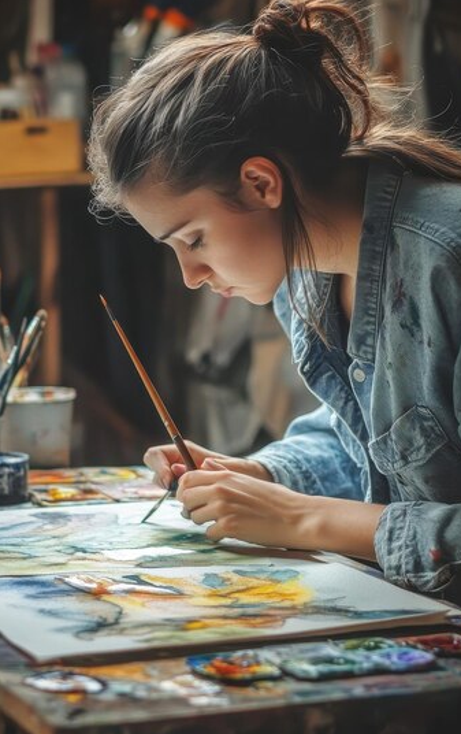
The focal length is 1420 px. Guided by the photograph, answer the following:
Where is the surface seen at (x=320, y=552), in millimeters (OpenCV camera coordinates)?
(100, 206, 1578)

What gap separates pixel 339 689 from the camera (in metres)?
1.06

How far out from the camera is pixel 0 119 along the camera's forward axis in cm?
372

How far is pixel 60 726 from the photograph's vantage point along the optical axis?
97 centimetres

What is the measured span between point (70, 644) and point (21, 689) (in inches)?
4.3

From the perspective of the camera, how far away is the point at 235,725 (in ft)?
3.30

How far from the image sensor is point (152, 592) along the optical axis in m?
1.36

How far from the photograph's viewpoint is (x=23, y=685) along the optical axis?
1062mm

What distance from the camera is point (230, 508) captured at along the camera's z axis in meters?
1.59

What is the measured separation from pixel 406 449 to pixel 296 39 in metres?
0.49

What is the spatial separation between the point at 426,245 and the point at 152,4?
2603mm

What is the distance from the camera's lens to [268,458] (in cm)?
190

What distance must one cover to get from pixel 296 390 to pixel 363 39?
2.28m

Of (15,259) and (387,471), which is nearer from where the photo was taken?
(387,471)

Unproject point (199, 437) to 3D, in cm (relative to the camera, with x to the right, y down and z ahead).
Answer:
(-9, 21, 419)

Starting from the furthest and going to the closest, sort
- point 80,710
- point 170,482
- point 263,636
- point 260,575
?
1. point 170,482
2. point 260,575
3. point 263,636
4. point 80,710

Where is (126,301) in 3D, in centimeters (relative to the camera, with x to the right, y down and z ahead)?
(-31, -19, 419)

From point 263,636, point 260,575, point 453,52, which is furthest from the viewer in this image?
point 453,52

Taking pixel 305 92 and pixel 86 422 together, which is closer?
pixel 305 92

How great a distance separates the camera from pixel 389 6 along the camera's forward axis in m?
3.68

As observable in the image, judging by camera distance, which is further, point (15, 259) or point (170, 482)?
point (15, 259)

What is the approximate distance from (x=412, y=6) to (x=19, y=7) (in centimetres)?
104

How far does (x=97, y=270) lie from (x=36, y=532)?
8.37 ft
